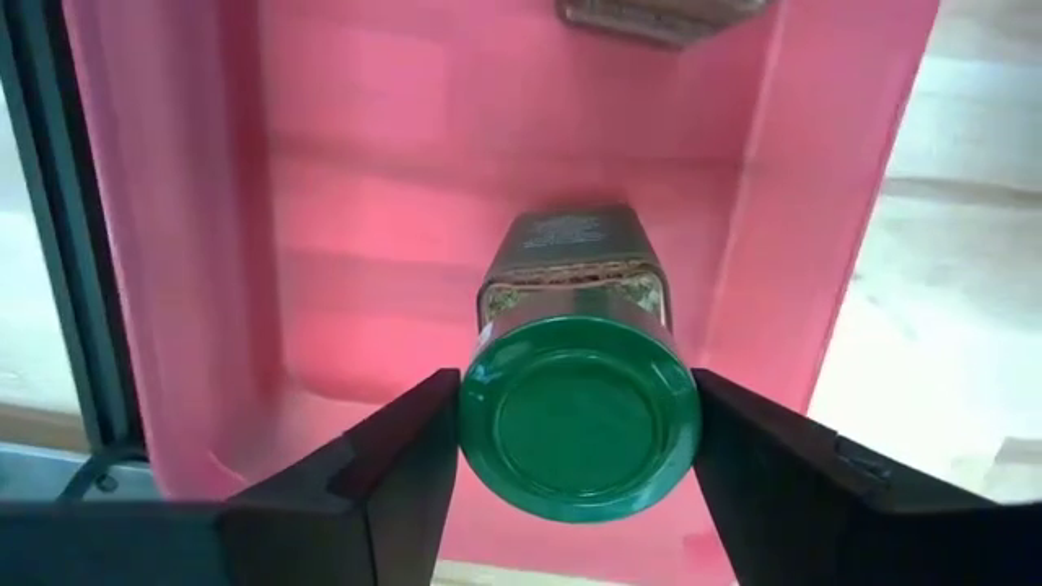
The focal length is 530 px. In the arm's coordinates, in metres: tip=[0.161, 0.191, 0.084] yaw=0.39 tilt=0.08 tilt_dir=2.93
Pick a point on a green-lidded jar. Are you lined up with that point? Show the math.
Green-lidded jar: pixel (580, 415)
Going straight down, the gripper lands at: (574, 390)
Gap right in the image ≈ 0.001 m
Gap up in the image ≈ 0.004 m
Image right, in the arm's axes = (cos(yaw), sin(yaw)) = (cos(0.39), sin(0.39)) = (0.925, 0.380)
Image up, in the arm's axes = (-sin(yaw), cos(yaw)) = (-0.380, 0.925)
Move = gap right × image right + gap up × image up = 0.001 × (0.925, 0.380) + 0.004 × (-0.380, 0.925) = (-0.001, 0.004) m
Goal = tip + move = (0.161, 0.191) + (-0.001, 0.004) = (0.160, 0.195) m
Distance to move = √((-0.001)² + 0.004²) = 0.004 m
Lined up (within 0.02 m)? 0.004 < 0.02, so yes
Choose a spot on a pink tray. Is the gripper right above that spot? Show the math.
Pink tray: pixel (331, 135)
Going straight down, the gripper lands at: (574, 390)
Gap right in the image ≈ -0.084 m
Gap up in the image ≈ 0.051 m
Image right, in the arm's axes = (cos(yaw), sin(yaw)) = (cos(0.39), sin(0.39)) = (0.925, 0.380)
Image up, in the arm's axes = (-sin(yaw), cos(yaw)) = (-0.380, 0.925)
Move = gap right × image right + gap up × image up = -0.084 × (0.925, 0.380) + 0.051 × (-0.380, 0.925) = (-0.097, 0.015) m
Goal = tip + move = (0.161, 0.191) + (-0.097, 0.015) = (0.064, 0.206) m
Distance to move = √((-0.097)² + 0.015²) = 0.098 m
Lined up (within 0.02 m)? 0.098 ≥ 0.02, so no
